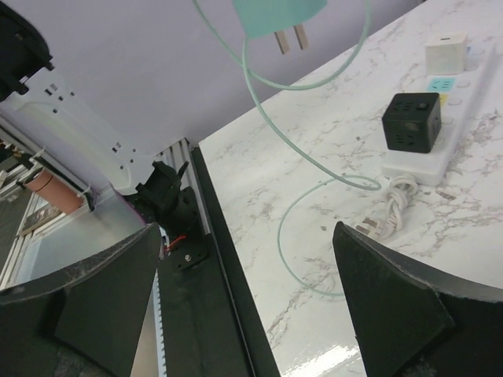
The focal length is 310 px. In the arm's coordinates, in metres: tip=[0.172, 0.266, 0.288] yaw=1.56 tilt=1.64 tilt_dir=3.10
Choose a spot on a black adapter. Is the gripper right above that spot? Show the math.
Black adapter: pixel (411, 118)
Going straight down, the gripper lands at: (355, 372)
Gap right in the picture: about 0.156 m
Gap up in the picture: about 0.256 m
Picture right, in the arm's axes = (cos(yaw), sin(yaw)) = (cos(1.56), sin(1.56)) = (0.011, 1.000)
Picture up, in the arm's axes = (-sin(yaw), cos(yaw)) = (-1.000, 0.011)
Move = gap right * picture right + gap up * picture up = 0.156 * (0.011, 1.000) + 0.256 * (-1.000, 0.011) = (-0.254, 0.159) m
Target = tip + move = (0.172, 0.266) + (-0.254, 0.159) = (-0.082, 0.425) m
Length of the move = sqrt((-0.254)^2 + 0.159^2) = 0.300 m
Lined up (within 0.02 m)? 0.300 >= 0.02, so no
